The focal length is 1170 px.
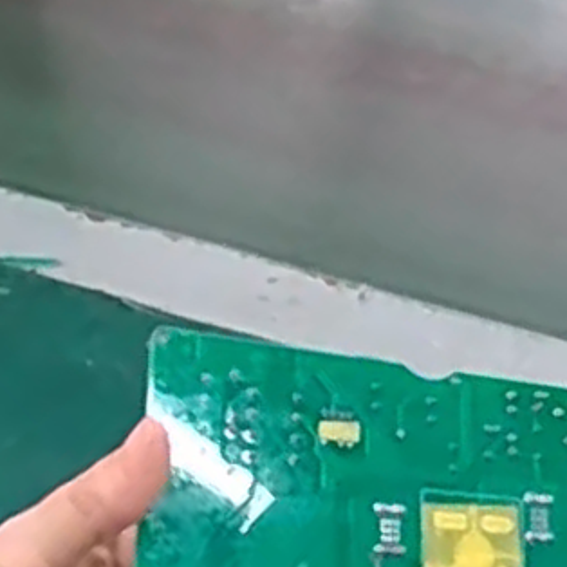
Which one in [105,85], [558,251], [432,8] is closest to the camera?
[558,251]

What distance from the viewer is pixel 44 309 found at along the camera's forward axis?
481mm

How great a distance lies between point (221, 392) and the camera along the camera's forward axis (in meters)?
0.30

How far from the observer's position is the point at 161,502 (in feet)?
0.93

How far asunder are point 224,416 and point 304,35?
426mm

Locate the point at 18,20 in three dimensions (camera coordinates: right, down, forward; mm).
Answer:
(-152, -151, 662)

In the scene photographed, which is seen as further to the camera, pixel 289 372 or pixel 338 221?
pixel 338 221

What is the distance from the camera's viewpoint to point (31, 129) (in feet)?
1.93

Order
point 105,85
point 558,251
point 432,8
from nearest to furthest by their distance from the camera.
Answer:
point 558,251
point 105,85
point 432,8

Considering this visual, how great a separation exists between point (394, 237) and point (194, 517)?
269mm

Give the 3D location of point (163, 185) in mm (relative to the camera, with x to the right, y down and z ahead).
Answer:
(-57, -46, 551)

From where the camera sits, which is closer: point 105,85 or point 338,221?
point 338,221

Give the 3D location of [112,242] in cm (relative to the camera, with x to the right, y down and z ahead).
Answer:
(-7.5, -1.8, 51.8)

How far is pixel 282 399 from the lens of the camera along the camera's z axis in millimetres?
304

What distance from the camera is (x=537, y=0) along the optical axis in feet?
2.37

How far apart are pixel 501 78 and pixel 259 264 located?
0.22 meters

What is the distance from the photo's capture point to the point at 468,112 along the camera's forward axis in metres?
0.62

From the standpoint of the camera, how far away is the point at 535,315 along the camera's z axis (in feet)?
1.66

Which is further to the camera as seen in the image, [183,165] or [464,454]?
[183,165]

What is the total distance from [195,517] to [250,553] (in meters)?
0.02

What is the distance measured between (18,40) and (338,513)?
16.68 inches

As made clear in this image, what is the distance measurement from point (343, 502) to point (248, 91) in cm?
35.3

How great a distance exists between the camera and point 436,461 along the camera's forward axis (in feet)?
1.05
